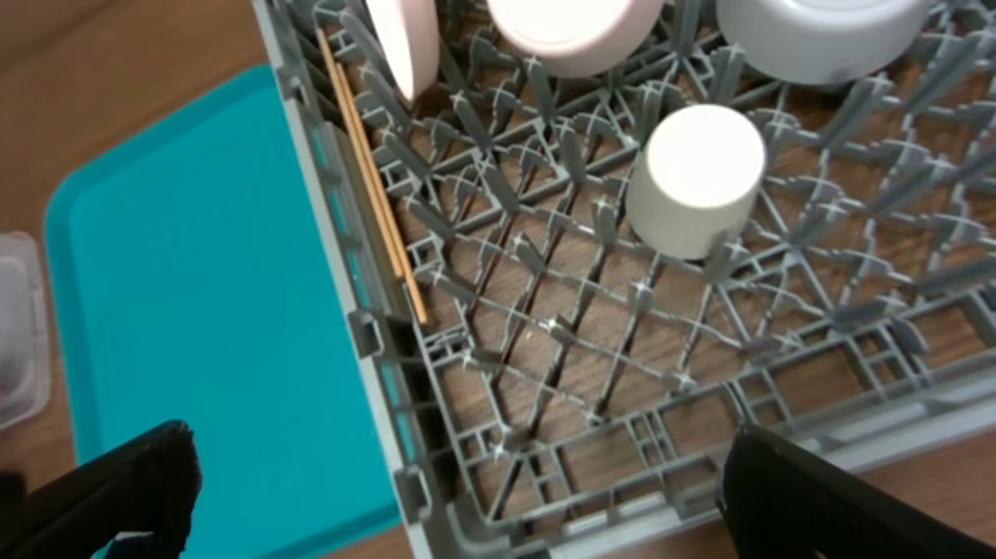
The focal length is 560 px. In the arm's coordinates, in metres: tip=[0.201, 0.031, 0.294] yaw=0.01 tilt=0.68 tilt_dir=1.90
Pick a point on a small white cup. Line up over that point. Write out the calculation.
Small white cup: pixel (822, 4)
Where the gripper would land: (572, 392)
Offset right in the picture ≈ 0.150 m
Offset up in the picture ≈ 0.212 m
Picture right, in the arm's axes = (cos(yaw), sin(yaw)) = (cos(0.01), sin(0.01)) = (1.000, 0.010)
Picture up, in the arm's axes = (-sin(yaw), cos(yaw)) = (-0.010, 1.000)
Move = offset right × picture right + offset up × picture up = 0.150 × (1.000, 0.010) + 0.212 × (-0.010, 1.000) = (0.148, 0.213) m
Target = tip + move = (0.201, 0.031) + (0.148, 0.213) = (0.349, 0.244) m
Length of the move = √(0.148² + 0.213²) = 0.259 m
Already lined up (within 0.02 m)? 0.259 ≥ 0.02, so no
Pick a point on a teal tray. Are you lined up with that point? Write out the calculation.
Teal tray: pixel (203, 329)
Where the gripper would land: (572, 392)
Offset right in the picture ≈ -0.311 m
Offset up in the picture ≈ 0.048 m
Picture right, in the arm's axes = (cos(yaw), sin(yaw)) = (cos(0.01), sin(0.01)) = (1.000, 0.010)
Picture up, in the arm's axes = (-sin(yaw), cos(yaw)) = (-0.010, 1.000)
Move = offset right × picture right + offset up × picture up = -0.311 × (1.000, 0.010) + 0.048 × (-0.010, 1.000) = (-0.311, 0.045) m
Target = tip + move = (0.201, 0.031) + (-0.311, 0.045) = (-0.110, 0.076) m
Length of the move = √((-0.311)² + 0.045²) = 0.314 m
Lined up (within 0.02 m)? 0.314 ≥ 0.02, so no
